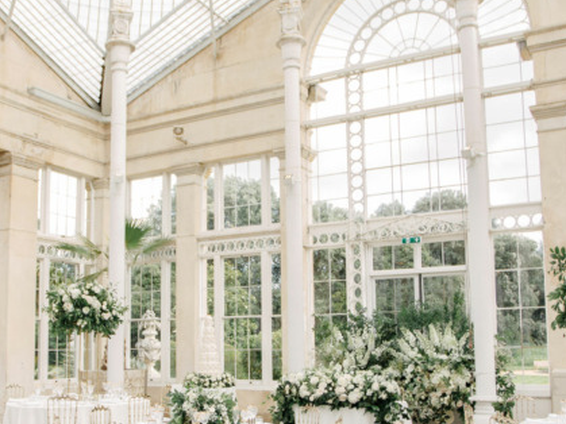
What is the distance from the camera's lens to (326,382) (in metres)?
8.47

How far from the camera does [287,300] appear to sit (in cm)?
1254

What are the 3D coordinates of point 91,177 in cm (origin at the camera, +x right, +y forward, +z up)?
(-438, 1517, 75)

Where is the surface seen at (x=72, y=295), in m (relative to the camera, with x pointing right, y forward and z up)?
(-3.06, 9.49, -1.21)

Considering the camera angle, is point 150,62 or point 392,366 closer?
point 392,366

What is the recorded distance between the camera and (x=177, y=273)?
1402 centimetres

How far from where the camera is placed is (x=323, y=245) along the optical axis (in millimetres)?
13111

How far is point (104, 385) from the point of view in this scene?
40.2 ft

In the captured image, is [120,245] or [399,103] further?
[399,103]

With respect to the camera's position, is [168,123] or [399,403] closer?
[399,403]

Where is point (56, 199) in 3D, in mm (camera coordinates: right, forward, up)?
(-5036, 14668, 261)

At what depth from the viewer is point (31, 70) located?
1398 cm

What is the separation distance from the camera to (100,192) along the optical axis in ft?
49.9

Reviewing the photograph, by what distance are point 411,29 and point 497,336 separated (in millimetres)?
5959

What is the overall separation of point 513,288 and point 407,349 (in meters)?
2.01

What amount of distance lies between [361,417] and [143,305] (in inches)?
288

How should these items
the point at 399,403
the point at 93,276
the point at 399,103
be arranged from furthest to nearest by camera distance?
the point at 399,103 > the point at 93,276 > the point at 399,403

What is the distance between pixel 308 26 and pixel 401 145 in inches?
124

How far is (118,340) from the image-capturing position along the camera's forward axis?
10.5 metres

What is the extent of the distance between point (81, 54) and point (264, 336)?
736 cm

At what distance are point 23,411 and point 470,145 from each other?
7034 mm

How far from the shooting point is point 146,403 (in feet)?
27.8

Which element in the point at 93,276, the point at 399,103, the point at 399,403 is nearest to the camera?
the point at 399,403
